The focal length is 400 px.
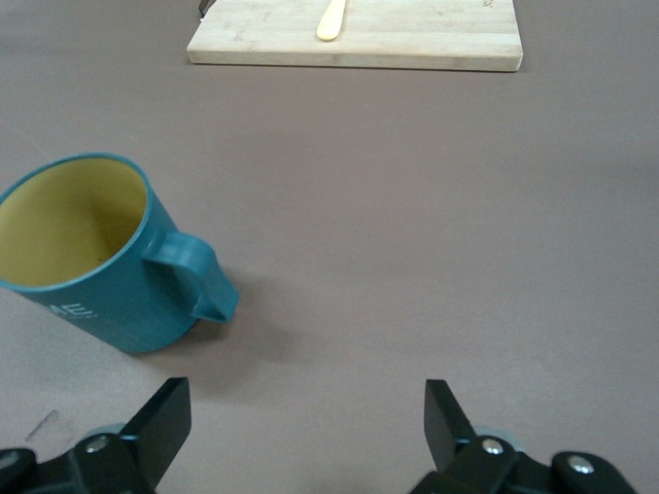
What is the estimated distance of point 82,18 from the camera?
481 mm

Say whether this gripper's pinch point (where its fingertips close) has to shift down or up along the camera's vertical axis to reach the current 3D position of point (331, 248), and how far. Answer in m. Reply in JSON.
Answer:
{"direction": "up", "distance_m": 0.064}

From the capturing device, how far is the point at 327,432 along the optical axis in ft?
0.724

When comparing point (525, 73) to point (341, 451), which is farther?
point (525, 73)

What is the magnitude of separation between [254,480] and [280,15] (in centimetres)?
43.1

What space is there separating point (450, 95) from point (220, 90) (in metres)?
0.220

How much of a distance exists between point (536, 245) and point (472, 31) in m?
0.240

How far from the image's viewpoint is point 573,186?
0.302 metres

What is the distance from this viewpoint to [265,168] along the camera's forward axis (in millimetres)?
331

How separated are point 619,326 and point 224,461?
0.806 feet

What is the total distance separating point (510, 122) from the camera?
34.3cm

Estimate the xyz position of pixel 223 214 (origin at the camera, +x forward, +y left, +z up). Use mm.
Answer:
(307, 84, 28)

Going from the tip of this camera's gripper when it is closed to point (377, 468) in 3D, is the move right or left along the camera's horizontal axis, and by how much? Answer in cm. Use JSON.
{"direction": "right", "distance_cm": 3.4}

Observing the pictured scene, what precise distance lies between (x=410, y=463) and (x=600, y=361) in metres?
0.127

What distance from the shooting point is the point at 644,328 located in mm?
241

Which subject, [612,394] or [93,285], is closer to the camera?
[93,285]

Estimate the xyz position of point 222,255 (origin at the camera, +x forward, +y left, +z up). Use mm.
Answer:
(288, 79, -3)

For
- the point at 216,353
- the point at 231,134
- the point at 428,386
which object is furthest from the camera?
the point at 231,134

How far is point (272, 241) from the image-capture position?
292 millimetres

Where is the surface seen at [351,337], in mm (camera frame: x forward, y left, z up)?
(250, -12, -53)

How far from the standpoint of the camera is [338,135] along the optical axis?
34.7 cm

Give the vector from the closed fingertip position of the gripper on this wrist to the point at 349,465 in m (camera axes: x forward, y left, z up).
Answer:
(0.047, -0.019, -0.052)

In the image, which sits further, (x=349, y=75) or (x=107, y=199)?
(x=349, y=75)

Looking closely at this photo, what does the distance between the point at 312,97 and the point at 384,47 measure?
8.6 centimetres

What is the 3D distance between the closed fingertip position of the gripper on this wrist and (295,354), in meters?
0.082

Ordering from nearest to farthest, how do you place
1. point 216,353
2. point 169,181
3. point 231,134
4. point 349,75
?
point 216,353 < point 169,181 < point 231,134 < point 349,75

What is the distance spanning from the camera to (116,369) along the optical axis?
9.78 inches
